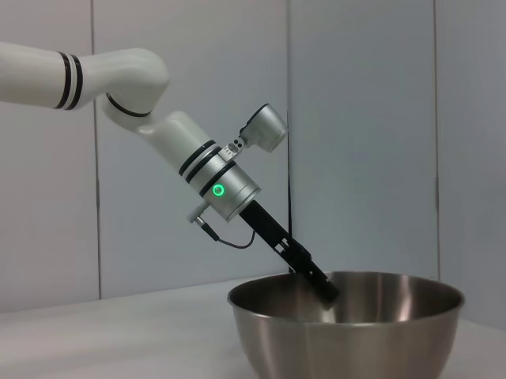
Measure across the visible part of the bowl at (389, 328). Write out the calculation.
Real size ≈ 19.6 cm
Edge pixels: (237, 325), (456, 325)
Apparent size = 456 - 237 = 219 px
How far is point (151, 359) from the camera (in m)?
0.576
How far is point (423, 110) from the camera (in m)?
0.721
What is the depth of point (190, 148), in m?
0.548
